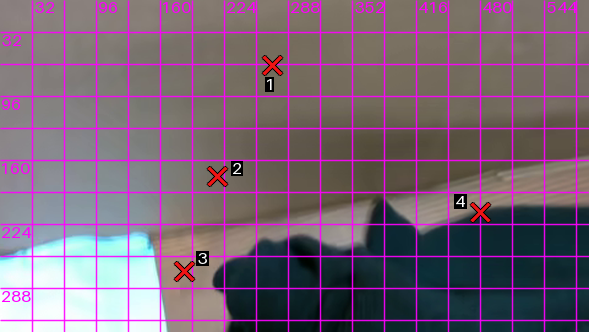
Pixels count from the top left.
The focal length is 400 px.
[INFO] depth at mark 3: 50 cm
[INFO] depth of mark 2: 43 cm
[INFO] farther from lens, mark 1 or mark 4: Mark 4
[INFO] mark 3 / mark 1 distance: 31 cm
